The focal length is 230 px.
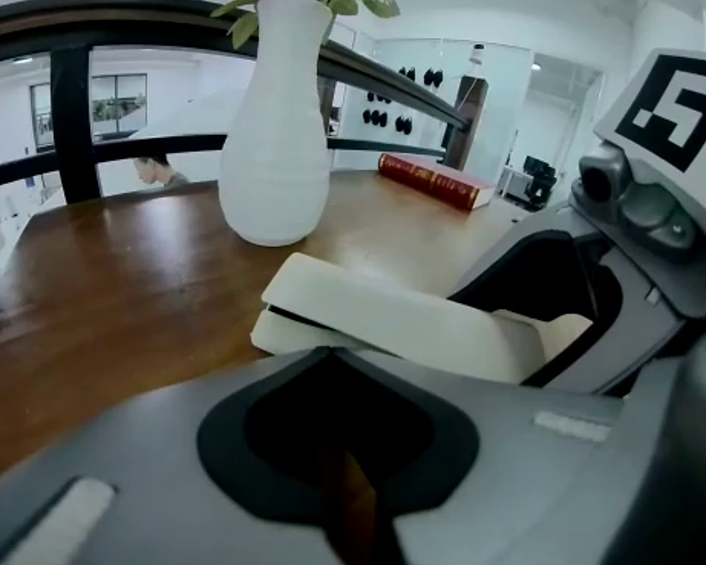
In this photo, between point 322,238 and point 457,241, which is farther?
point 457,241

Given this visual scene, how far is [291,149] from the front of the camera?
0.496 ft

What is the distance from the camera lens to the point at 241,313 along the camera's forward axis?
0.454 feet

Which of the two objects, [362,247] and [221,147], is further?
[221,147]

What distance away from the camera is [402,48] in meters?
2.52

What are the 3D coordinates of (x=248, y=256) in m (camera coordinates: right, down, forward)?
(-0.088, -0.020, 0.183)

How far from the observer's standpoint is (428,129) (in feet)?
9.84

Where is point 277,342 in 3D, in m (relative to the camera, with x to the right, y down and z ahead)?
(-0.040, 0.034, 0.123)

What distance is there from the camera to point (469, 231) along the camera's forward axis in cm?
34.3

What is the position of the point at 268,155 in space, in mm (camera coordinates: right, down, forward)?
(-61, -91, 144)

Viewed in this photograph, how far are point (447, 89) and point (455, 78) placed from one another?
0.20m

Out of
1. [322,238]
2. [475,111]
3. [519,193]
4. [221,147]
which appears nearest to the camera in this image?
[322,238]

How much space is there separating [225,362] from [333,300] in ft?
0.22

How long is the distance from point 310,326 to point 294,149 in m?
0.13

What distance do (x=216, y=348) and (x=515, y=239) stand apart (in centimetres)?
19.5

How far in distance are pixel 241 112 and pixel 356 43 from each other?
431.4cm

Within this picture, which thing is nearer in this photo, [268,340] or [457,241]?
[268,340]

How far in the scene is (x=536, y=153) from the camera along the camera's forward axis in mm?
3503

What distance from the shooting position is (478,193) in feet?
1.42

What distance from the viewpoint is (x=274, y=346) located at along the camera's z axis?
123 millimetres

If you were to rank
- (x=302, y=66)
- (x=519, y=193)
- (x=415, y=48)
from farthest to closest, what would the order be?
(x=519, y=193) > (x=415, y=48) > (x=302, y=66)

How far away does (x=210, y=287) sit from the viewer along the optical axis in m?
0.15

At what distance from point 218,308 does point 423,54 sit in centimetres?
428.1
